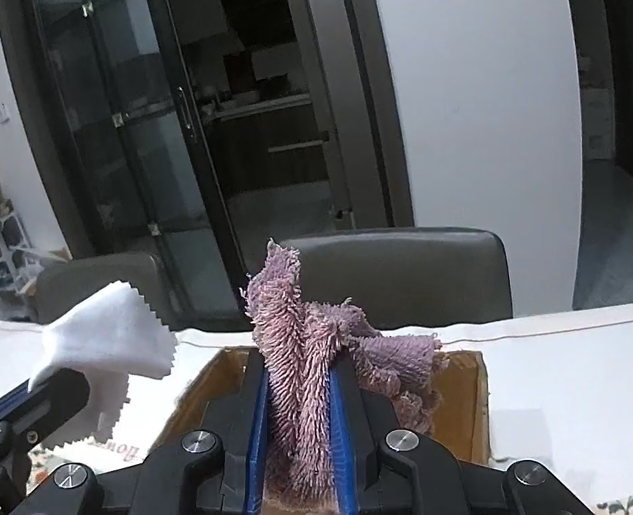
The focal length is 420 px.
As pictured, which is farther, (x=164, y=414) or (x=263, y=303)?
(x=164, y=414)

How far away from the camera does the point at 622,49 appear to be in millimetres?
2188

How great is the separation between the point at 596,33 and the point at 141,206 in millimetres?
3344

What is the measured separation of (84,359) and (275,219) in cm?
286.1

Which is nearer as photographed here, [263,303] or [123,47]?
[263,303]

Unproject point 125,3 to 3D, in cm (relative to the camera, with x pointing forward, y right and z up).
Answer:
(127.4, -71.1, 95.7)

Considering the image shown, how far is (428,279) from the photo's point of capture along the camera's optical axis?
0.58 meters

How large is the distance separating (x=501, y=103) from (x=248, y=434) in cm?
126.7

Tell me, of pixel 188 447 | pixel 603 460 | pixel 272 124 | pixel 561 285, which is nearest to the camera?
pixel 188 447

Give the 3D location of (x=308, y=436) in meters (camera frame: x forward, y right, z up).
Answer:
(0.097, -0.002, -0.043)

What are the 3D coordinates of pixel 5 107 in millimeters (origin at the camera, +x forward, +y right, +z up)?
(1468, -1418, 682)

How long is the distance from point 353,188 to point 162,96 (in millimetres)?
806

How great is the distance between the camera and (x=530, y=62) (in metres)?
1.02

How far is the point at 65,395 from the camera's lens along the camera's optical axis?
0.452 ft

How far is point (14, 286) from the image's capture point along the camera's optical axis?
167.7 centimetres

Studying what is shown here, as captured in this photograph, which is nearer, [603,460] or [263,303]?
[263,303]

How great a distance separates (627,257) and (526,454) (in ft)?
6.28

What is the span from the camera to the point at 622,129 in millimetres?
2508

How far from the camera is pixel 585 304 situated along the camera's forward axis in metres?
1.53

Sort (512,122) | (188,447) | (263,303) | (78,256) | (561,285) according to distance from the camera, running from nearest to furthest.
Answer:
(188,447), (263,303), (512,122), (561,285), (78,256)

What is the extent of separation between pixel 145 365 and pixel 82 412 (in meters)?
0.04

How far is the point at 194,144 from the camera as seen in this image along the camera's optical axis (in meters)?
1.48

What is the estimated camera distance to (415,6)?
102.7 centimetres
